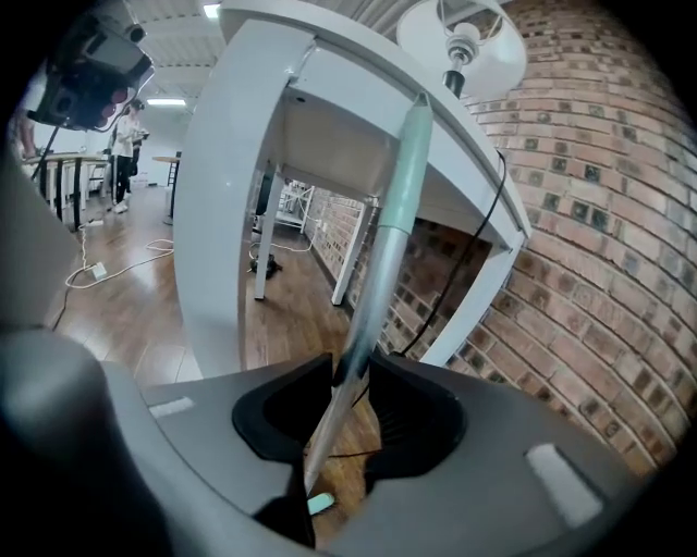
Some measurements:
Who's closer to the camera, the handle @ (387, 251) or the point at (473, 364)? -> The handle @ (387, 251)
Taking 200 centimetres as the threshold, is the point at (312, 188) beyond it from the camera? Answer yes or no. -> Yes
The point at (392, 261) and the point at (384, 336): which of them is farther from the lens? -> The point at (384, 336)
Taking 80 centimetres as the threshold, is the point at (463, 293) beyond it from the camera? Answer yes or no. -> No
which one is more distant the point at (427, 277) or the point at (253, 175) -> The point at (427, 277)
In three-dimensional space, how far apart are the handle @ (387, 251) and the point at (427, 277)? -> 56.9 centimetres
